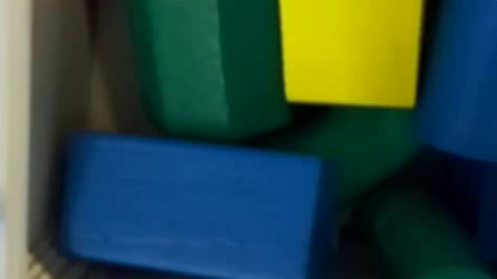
Question: Tell me the width of the blue block @ x=188, y=208 in the real world. No need to be exact. Use a full sentence.
Answer: In reality, the blue block @ x=188, y=208 is 27 millimeters wide.

Question: How far off is the green cylinder-shaped block @ x=202, y=0 from whoever took this picture? No need to be exact. Use a full sentence.
Answer: The z-distance from the camera to the green cylinder-shaped block @ x=202, y=0 is 157 millimeters.

Question: Please determine how far apart the round green block @ x=361, y=137 and the green cylinder-shaped block @ x=202, y=0 are. No need to be exact. Use a full sentence.
Answer: The Euclidean distance from the round green block @ x=361, y=137 to the green cylinder-shaped block @ x=202, y=0 measures 48 millimeters.

Question: how long the blue block @ x=188, y=208 in real life
No need to be exact. Use a full sentence.
Answer: Measured end to end, the blue block @ x=188, y=208 is approximately 57 millimeters.

